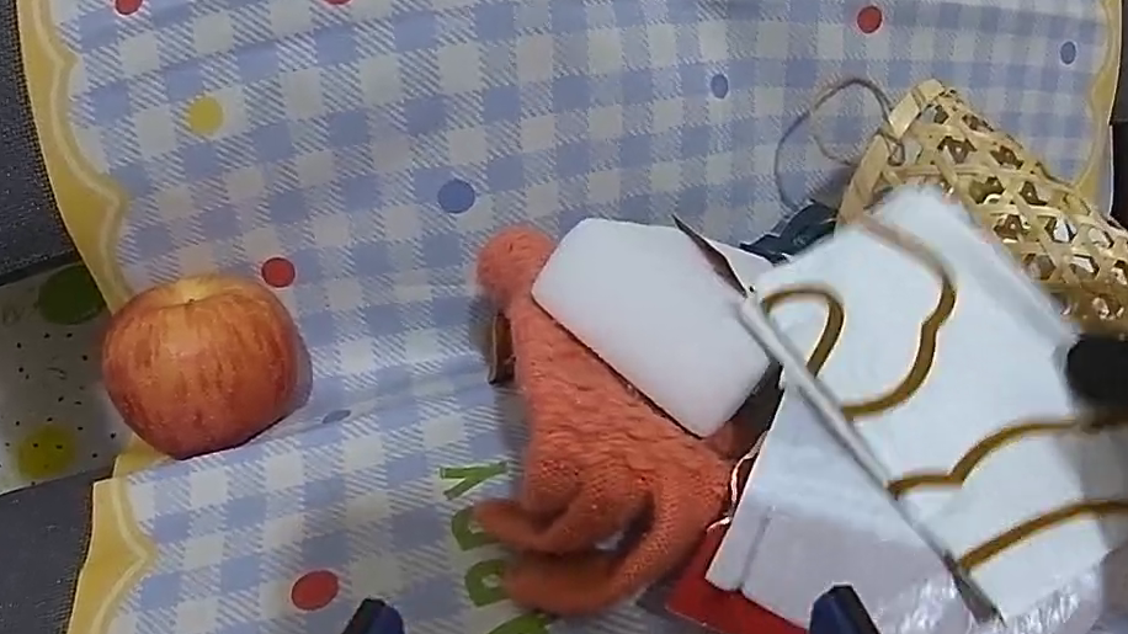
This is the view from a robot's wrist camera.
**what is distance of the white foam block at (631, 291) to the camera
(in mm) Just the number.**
215

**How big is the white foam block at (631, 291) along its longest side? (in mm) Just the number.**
70

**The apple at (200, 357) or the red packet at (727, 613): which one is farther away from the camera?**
apple

